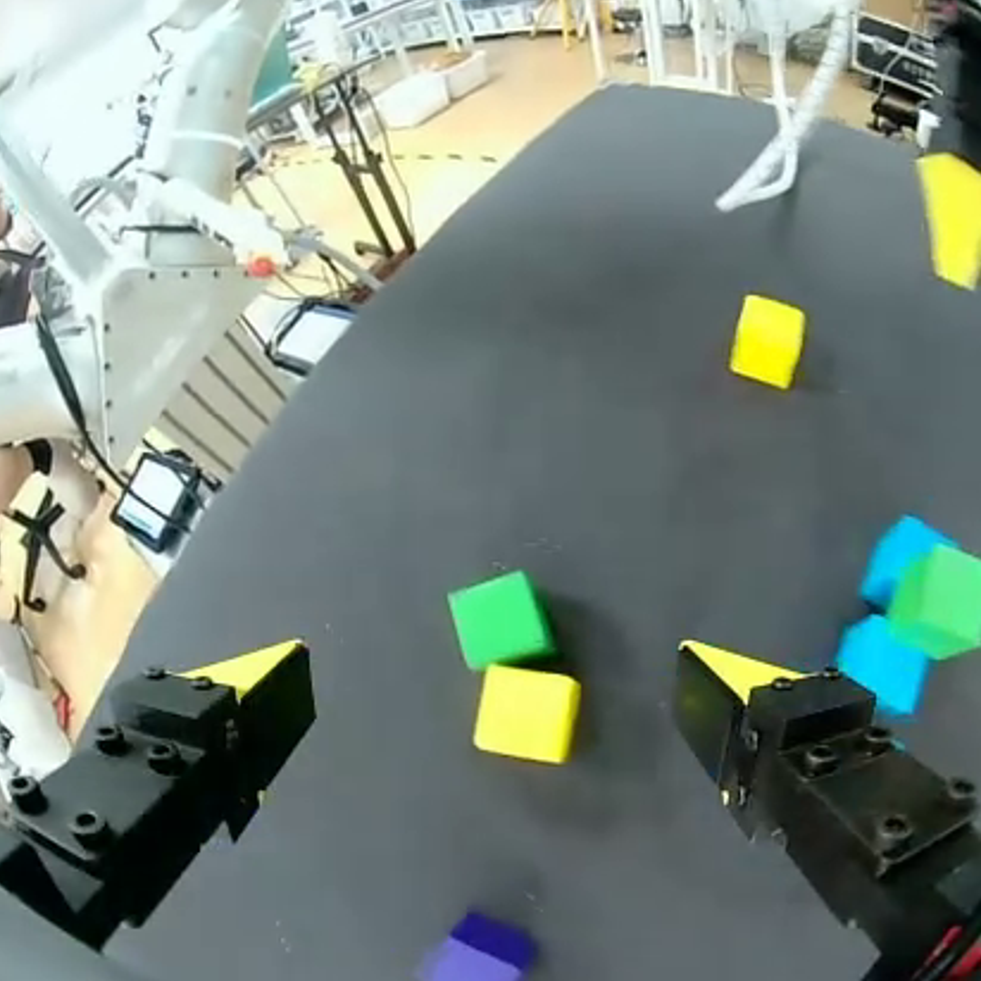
camera depth of the small yellow cube near (767, 336) = 212 mm.
camera depth of the small green cube near (498, 615) = 177 mm.
camera depth of the end blue cube near (889, 667) = 134 mm.
required jaw opening for the small green cube near (498, 615) = 31 mm.
the small yellow cube near (767, 336)–the end blue cube near (889, 667) distance = 158 mm.
